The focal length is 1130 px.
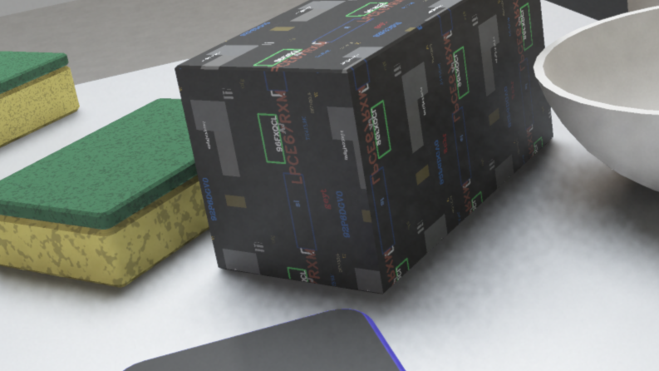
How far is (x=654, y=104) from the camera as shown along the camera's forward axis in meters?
0.419

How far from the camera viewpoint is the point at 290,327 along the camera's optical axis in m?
0.315

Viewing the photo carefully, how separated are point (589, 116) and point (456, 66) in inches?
1.88

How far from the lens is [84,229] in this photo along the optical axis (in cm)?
37.3

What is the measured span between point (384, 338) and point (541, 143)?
0.151 meters

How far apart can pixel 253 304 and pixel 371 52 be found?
0.086 metres

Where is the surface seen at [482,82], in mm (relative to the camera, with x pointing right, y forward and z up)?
(52, 384, 35)

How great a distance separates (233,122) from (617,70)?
156mm

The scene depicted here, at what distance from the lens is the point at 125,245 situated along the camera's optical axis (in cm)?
37.3

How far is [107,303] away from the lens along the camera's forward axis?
0.367 metres

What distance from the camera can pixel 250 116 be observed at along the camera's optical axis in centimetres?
34.2

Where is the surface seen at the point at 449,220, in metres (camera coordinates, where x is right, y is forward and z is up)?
(0.040, 0.373, -0.011)

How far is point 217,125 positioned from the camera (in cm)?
35.1

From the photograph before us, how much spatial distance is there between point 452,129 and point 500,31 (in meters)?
0.046

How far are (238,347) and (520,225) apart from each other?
4.38 inches

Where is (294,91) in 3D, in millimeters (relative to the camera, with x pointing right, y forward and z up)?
(-10, 329, 27)

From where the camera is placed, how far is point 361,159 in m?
0.325

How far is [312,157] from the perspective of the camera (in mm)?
335
